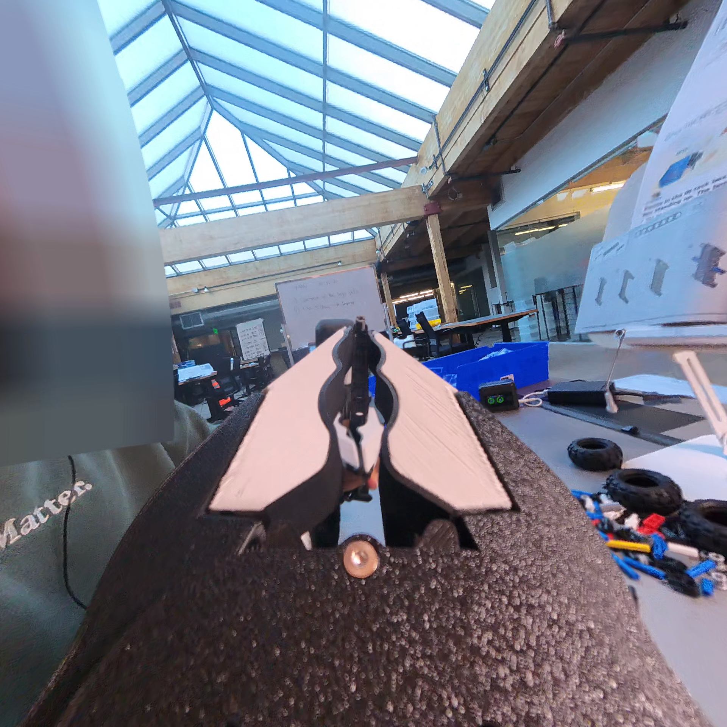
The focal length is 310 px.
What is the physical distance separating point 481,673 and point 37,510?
1.053ft

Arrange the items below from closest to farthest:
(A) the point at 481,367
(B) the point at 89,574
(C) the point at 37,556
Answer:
(C) the point at 37,556, (B) the point at 89,574, (A) the point at 481,367

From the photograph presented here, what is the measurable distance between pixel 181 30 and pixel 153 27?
1.303 feet

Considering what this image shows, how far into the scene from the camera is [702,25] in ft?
8.876

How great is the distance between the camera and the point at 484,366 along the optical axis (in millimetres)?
746

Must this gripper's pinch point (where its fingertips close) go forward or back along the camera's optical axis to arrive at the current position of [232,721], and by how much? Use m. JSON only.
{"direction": "back", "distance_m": 0.116}

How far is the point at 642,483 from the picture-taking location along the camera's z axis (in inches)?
12.34

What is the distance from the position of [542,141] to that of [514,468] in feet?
20.413

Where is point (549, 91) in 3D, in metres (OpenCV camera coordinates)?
(2.414, -3.536, 3.964)

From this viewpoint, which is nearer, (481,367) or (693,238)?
(693,238)

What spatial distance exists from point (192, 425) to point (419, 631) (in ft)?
1.568

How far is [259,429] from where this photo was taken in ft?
0.270

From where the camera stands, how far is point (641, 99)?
3.257 m

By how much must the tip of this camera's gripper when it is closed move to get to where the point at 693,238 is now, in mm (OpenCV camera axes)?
(310, -103, 134)

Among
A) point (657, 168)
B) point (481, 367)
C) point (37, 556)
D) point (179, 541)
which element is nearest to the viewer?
point (179, 541)

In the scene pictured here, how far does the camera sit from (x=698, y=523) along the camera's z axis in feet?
0.785

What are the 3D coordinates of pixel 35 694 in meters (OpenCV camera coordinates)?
(-0.186, 0.187, 0.172)

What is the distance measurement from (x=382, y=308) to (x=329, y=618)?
2.835 metres

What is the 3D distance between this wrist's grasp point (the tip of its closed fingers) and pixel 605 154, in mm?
5298

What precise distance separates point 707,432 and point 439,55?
5.715m

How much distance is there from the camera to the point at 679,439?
0.400m

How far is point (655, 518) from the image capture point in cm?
27.3

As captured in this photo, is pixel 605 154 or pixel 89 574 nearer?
pixel 89 574

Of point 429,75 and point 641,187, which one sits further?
point 429,75

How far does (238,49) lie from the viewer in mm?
4615

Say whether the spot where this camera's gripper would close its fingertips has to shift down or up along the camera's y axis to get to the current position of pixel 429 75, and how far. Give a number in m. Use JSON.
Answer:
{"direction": "up", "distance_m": 4.090}

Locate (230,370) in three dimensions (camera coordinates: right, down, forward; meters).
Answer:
(-2.125, 0.106, 4.857)
